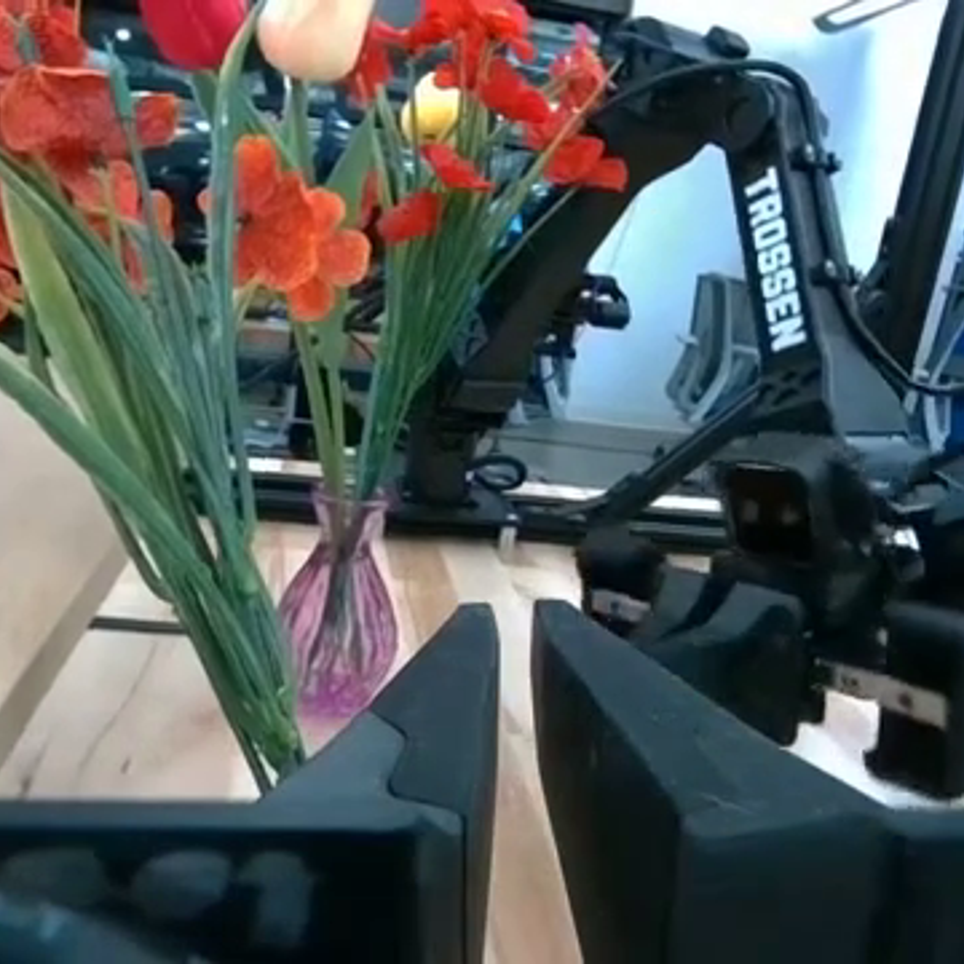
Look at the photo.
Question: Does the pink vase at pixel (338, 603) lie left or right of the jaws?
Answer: left

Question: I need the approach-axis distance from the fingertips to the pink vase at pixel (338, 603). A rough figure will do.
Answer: roughly 28 centimeters

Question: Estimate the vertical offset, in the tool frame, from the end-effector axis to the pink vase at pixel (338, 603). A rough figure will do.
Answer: down: 14 centimeters

